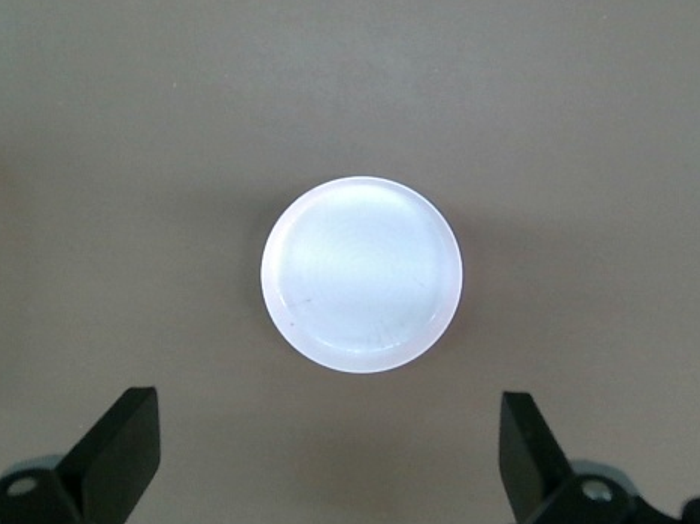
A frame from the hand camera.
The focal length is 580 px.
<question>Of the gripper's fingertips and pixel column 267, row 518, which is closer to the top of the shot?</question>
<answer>the gripper's fingertips</answer>
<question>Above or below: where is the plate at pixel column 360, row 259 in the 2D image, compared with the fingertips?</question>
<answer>above</answer>
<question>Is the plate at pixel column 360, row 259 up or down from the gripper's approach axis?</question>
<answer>down</answer>
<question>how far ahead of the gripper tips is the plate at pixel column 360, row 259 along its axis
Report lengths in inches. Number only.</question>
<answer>15</answer>
